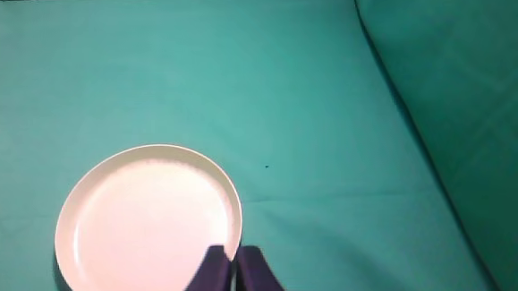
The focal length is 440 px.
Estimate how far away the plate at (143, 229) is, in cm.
42.6
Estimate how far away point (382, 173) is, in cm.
48.9
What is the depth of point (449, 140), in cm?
44.9
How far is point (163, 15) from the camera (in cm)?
63.2
